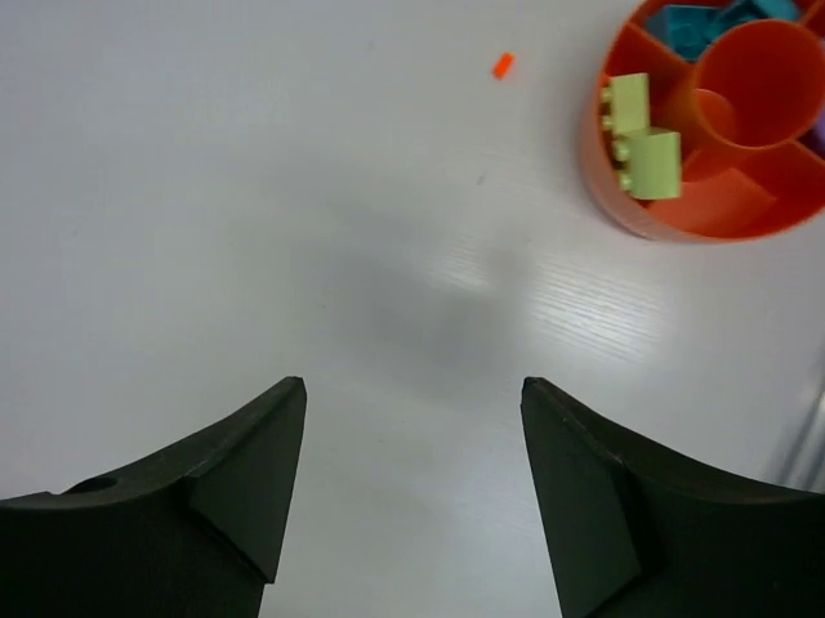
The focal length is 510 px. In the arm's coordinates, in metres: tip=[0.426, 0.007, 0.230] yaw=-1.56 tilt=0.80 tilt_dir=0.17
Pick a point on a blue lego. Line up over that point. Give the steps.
Blue lego: pixel (677, 25)
Spot straight below the gripper: (469, 321)
Error right in the image ≈ 0.127 m
Error up in the image ≈ 0.180 m
Image right, in the arm's axes = (cos(yaw), sin(yaw)) = (cos(-1.56), sin(-1.56)) = (0.011, -1.000)
Image up, in the arm's axes = (-sin(yaw), cos(yaw)) = (1.000, 0.011)
Move = error right × image right + error up × image up = 0.127 × (0.011, -1.000) + 0.180 × (1.000, 0.011) = (0.181, -0.125) m
Target = tip + move = (0.426, 0.007) + (0.181, -0.125) = (0.607, -0.118) m
Distance to move = √(0.181² + (-0.125)²) = 0.220 m
Lined up before the move (within 0.02 m)? 0.220 ≥ 0.02, so no
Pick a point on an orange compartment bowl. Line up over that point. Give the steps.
Orange compartment bowl: pixel (740, 106)
Spot straight below the gripper: (469, 321)
Error right in the image ≈ 0.175 m
Error up in the image ≈ 0.140 m
Image right, in the arm's axes = (cos(yaw), sin(yaw)) = (cos(-1.56), sin(-1.56)) = (0.011, -1.000)
Image up, in the arm's axes = (-sin(yaw), cos(yaw)) = (1.000, 0.011)
Move = error right × image right + error up × image up = 0.175 × (0.011, -1.000) + 0.140 × (1.000, 0.011) = (0.142, -0.173) m
Target = tip + move = (0.426, 0.007) + (0.142, -0.173) = (0.568, -0.166) m
Distance to move = √(0.142² + (-0.173)²) = 0.224 m
Lined up before the move (within 0.02 m)? 0.224 ≥ 0.02, so no
